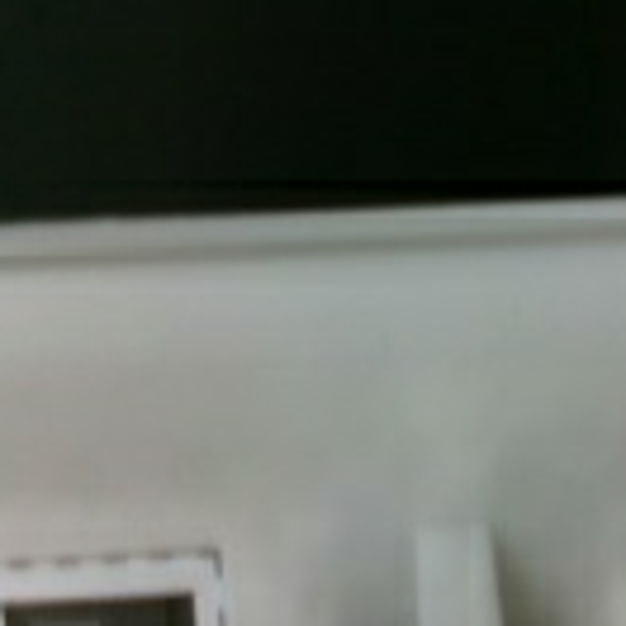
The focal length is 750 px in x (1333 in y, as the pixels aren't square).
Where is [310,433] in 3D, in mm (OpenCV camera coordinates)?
(0, 9, 104)

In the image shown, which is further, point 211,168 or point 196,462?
point 211,168

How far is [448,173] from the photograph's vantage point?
14.3cm

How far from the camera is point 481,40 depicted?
13.9 centimetres

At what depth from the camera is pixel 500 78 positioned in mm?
140

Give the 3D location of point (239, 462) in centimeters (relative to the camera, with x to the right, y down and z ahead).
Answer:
(-1.0, 1.2, 10.6)

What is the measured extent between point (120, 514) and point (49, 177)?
0.171 ft

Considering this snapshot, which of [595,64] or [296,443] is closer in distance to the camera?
[296,443]

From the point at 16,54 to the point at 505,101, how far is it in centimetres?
8.9

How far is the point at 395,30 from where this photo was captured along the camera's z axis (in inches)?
5.46

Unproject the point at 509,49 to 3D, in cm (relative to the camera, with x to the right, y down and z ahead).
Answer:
(3.7, -2.8, 13.9)

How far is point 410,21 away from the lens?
13.8 cm

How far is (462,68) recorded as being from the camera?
0.139 m

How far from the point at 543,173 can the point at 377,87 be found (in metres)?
0.034

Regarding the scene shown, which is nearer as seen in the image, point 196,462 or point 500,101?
point 196,462

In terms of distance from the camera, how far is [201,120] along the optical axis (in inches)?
5.62

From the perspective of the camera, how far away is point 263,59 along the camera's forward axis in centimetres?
14.0

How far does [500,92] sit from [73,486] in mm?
84

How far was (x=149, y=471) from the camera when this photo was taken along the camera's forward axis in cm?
10.7

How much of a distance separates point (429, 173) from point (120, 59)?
5.8 cm
